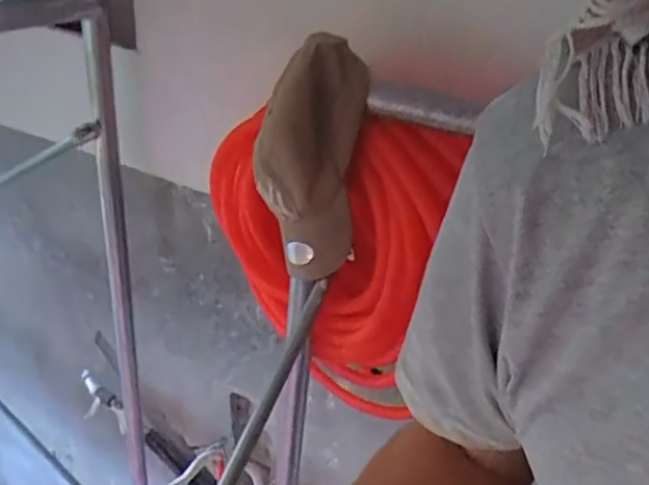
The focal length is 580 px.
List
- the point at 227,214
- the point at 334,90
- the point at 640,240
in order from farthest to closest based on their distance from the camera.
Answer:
the point at 227,214 → the point at 334,90 → the point at 640,240

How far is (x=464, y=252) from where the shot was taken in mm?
265

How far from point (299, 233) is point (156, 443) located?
1733 mm

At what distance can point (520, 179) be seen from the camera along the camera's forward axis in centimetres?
23.0

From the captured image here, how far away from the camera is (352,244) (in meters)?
0.759

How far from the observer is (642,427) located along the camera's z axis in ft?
0.665

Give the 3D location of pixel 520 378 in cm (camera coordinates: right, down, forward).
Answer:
(8.5, 5.9, 25.0)

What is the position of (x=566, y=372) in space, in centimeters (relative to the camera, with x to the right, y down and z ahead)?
(9.4, 5.1, 22.6)

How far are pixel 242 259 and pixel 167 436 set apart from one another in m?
1.511

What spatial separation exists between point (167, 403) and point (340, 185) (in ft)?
5.397

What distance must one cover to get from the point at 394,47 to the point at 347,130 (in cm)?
14.9

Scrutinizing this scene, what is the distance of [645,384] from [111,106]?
788mm

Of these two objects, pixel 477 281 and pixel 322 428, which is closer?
pixel 477 281

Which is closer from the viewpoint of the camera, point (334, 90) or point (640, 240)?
point (640, 240)

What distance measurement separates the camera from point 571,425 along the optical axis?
225 mm

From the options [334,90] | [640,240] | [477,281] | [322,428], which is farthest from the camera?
[322,428]

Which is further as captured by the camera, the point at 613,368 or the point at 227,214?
the point at 227,214

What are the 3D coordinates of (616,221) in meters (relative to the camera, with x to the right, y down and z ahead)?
(0.103, -0.007, 0.205)

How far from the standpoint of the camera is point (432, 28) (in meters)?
0.841

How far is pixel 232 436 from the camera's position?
1.962 metres

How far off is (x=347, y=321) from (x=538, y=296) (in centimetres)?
62.3

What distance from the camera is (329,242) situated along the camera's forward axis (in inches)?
29.68

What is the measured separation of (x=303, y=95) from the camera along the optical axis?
28.79 inches
